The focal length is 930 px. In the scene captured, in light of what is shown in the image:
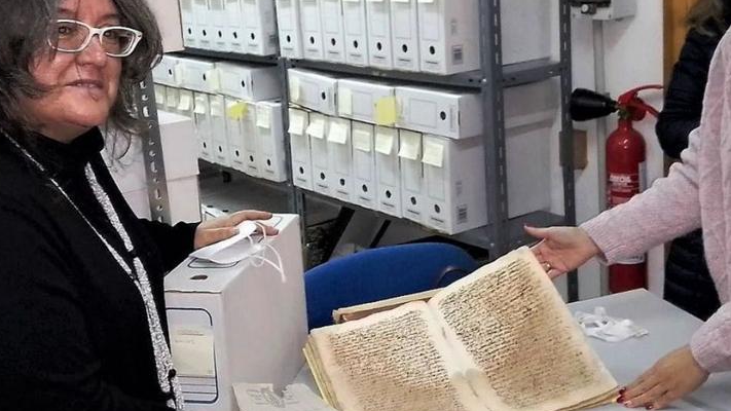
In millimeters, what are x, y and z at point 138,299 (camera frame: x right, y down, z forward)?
(-263, 108, 1091)

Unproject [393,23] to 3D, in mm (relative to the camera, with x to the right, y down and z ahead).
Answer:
(80, -525, 2653)

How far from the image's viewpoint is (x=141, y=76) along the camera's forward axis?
3.99ft

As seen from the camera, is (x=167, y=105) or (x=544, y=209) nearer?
(x=544, y=209)

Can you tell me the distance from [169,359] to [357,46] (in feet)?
5.92

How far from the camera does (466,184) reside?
269 centimetres

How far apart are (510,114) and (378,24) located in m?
0.47

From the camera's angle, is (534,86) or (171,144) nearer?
(171,144)

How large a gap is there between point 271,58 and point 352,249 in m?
0.88

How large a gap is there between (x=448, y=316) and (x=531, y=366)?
150mm

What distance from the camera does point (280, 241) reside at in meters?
1.42

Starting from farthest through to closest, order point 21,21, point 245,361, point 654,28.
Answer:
point 654,28 → point 245,361 → point 21,21

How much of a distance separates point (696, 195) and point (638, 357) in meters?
0.27

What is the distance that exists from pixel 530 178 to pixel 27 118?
198cm

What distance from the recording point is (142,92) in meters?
1.58

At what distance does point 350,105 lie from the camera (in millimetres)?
2914

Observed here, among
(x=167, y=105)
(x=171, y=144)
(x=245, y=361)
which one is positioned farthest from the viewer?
(x=167, y=105)

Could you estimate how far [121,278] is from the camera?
1.07 m

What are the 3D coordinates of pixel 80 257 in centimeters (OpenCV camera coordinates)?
(-30, 5, 100)

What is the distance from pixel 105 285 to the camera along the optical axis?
3.39 feet

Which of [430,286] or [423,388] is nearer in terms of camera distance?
[423,388]

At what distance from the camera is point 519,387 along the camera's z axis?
132 centimetres

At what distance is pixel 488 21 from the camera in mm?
2502
